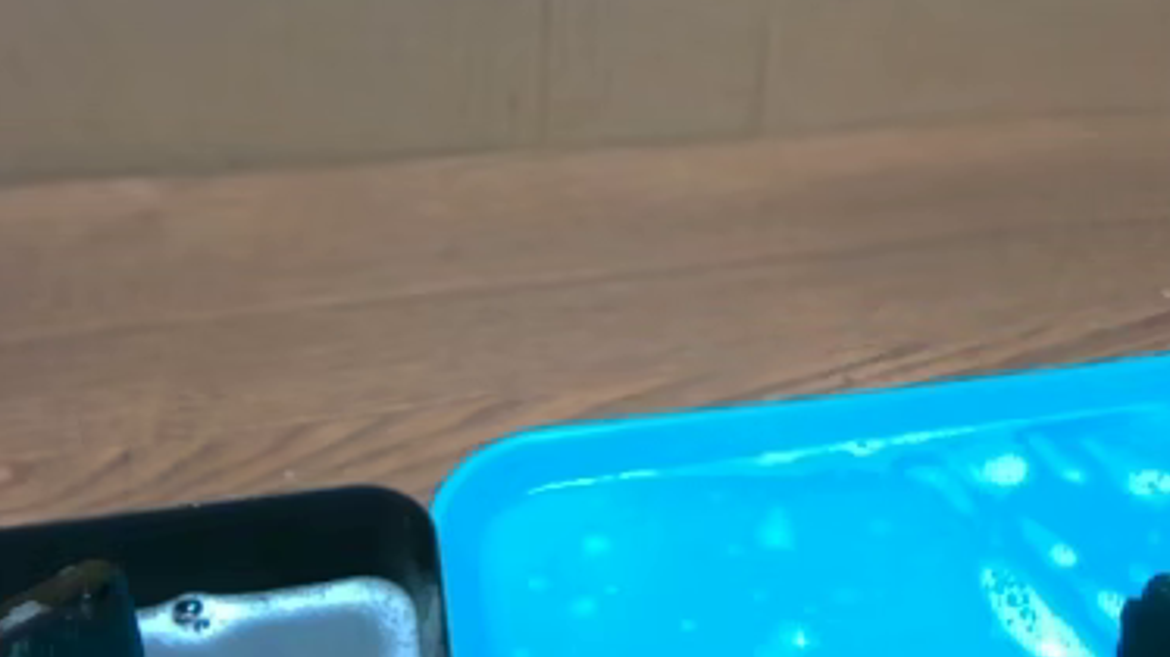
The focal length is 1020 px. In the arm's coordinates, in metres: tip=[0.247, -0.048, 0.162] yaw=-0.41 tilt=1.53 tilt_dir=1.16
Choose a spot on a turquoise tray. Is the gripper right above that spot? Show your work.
Turquoise tray: at (943, 570)
Going straight down, the gripper lands: below the image
Offset right in the image ≈ 0.113 m
Offset up in the image ≈ 0.179 m
Image right, in the arm's axes = (cos(yaw), sin(yaw)) = (cos(-0.41), sin(-0.41)) = (0.917, -0.399)
Image up, in the arm's axes = (-sin(yaw), cos(yaw)) = (0.399, 0.917)
Move = offset right × image right + offset up × image up = 0.113 × (0.917, -0.399) + 0.179 × (0.399, 0.917) = (0.175, 0.119) m
Goal = tip + move = (0.247, -0.048) + (0.175, 0.119) = (0.422, 0.071) m
Distance to move = √(0.175² + 0.119²) = 0.212 m
Lined up (within 0.02 m)? 0.212 ≥ 0.02, so no
